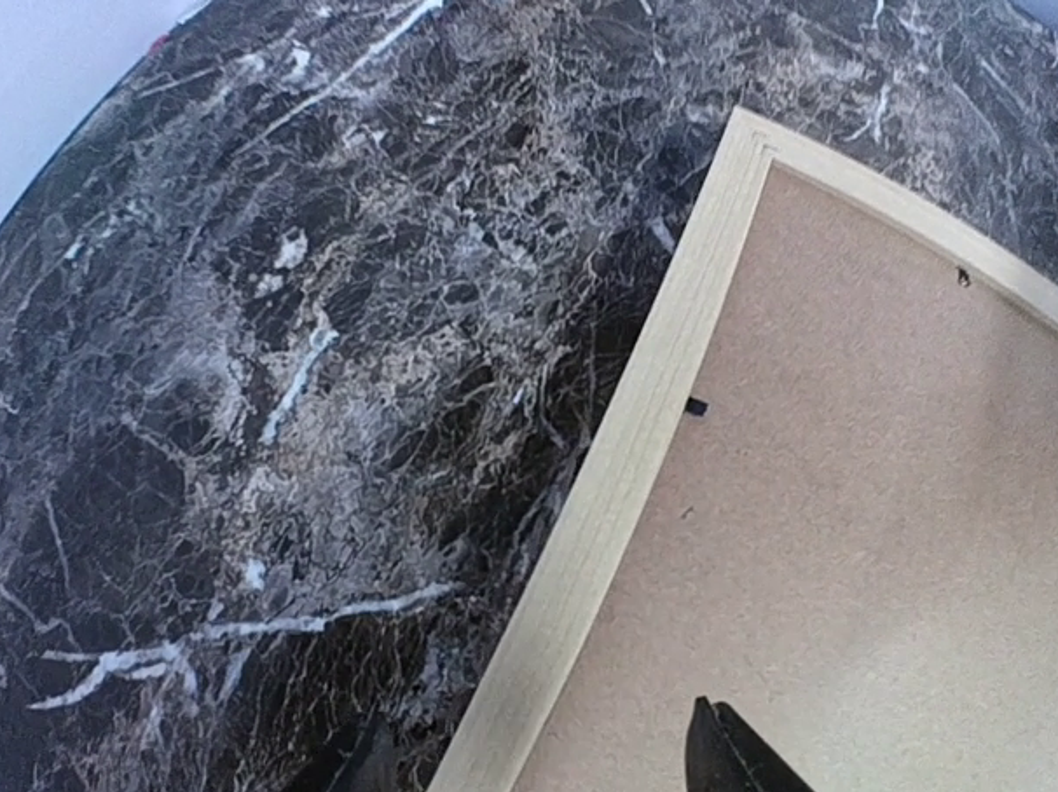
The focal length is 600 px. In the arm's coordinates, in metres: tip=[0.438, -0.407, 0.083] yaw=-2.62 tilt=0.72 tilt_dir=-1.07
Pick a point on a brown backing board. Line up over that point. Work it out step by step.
Brown backing board: pixel (1041, 440)
Spot straight below the gripper: (537, 697)
Error right in the picture ≈ 0.180 m
Error up in the picture ≈ 0.062 m
Picture right, in the arm's axes = (cos(yaw), sin(yaw)) = (cos(-2.62), sin(-2.62)) = (-0.867, -0.498)
Picture up, in the arm's axes = (-sin(yaw), cos(yaw)) = (0.498, -0.867)
Move = error right × picture right + error up × picture up = 0.180 × (-0.867, -0.498) + 0.062 × (0.498, -0.867) = (-0.125, -0.143) m
Goal = tip + move = (0.438, -0.407) + (-0.125, -0.143) = (0.313, -0.550) m
Distance to move = √((-0.125)² + (-0.143)²) = 0.190 m
Already lined up (within 0.02 m)? 0.190 ≥ 0.02, so no
